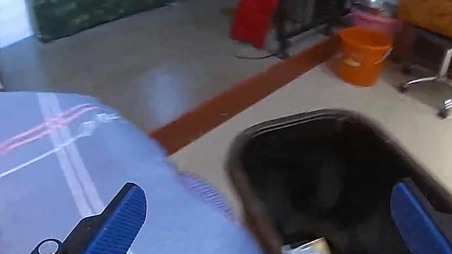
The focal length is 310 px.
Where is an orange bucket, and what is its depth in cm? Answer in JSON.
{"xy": [366, 49], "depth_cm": 151.0}
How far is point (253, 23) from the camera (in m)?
1.638
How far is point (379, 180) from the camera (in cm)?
38.2
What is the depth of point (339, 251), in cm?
50.5
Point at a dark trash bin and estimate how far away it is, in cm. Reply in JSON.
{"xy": [313, 175], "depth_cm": 45.4}
